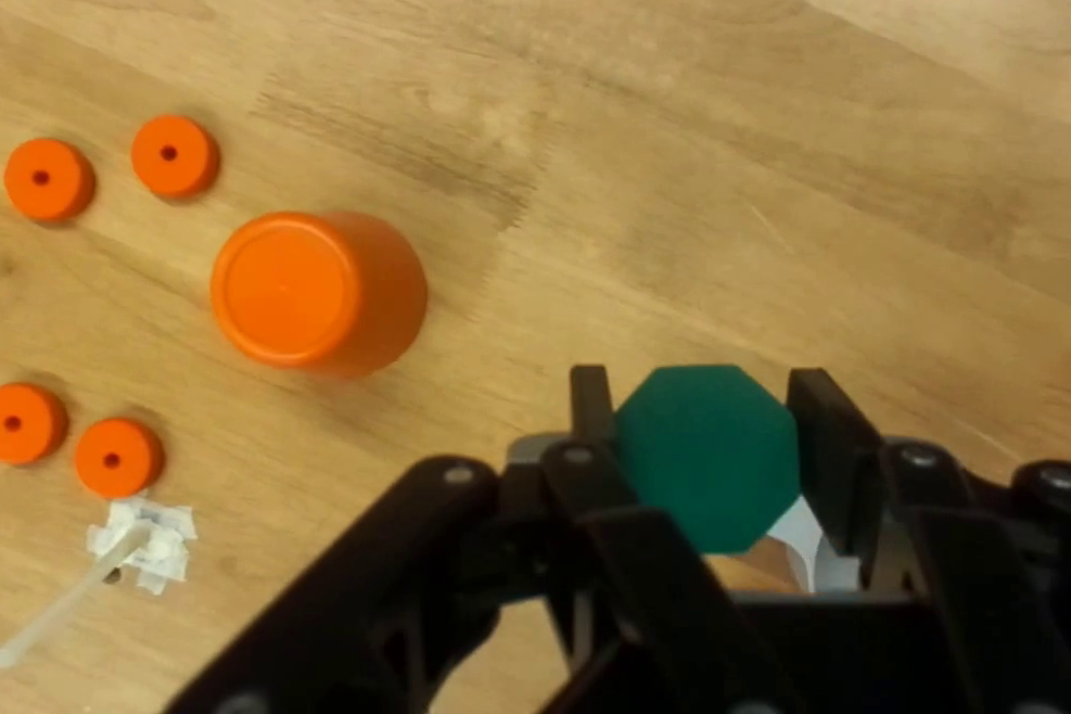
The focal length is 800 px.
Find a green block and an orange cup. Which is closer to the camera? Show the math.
Green block: pixel (706, 460), depth ≈ 15.7 cm
Orange cup: pixel (288, 291), depth ≈ 28.7 cm
Comparison: 15.7 < 28.7
Answer: green block
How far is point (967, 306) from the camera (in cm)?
37.2
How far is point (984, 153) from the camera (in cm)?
37.0
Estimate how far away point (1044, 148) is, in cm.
37.0
